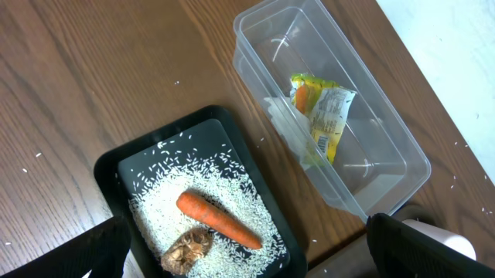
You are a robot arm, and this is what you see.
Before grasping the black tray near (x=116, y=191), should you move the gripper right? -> Nope.
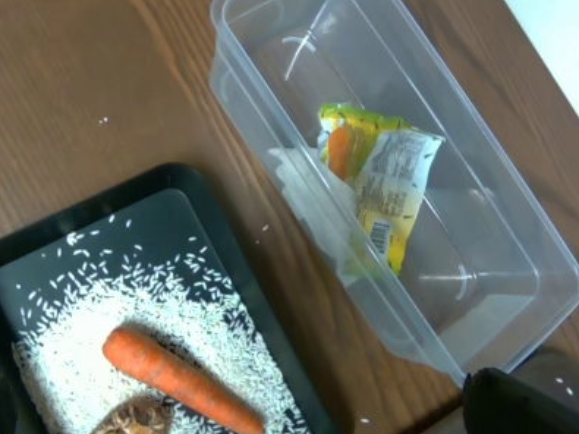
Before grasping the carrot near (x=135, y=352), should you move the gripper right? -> Nope.
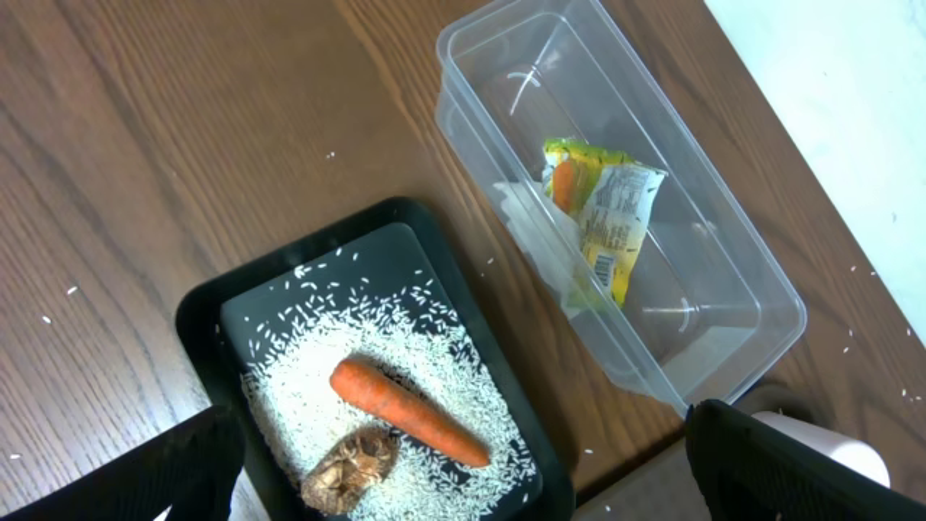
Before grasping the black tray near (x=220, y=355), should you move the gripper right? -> Nope.
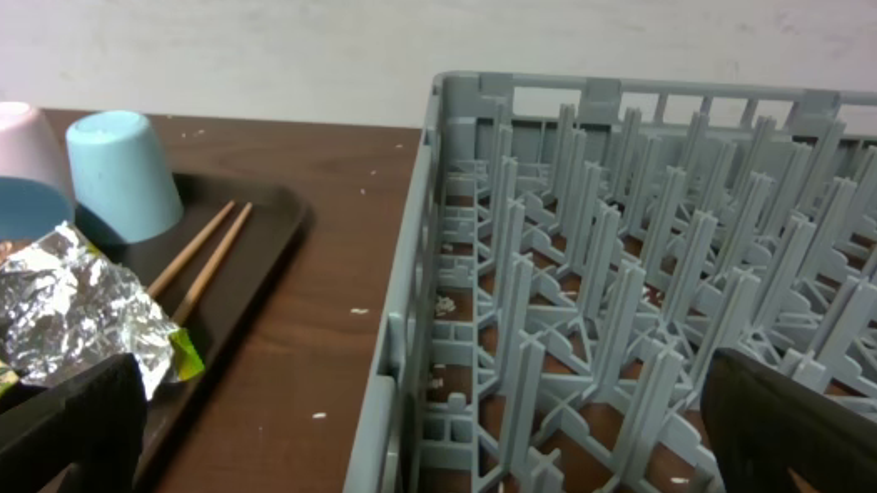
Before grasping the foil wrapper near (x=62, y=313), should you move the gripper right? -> Nope.
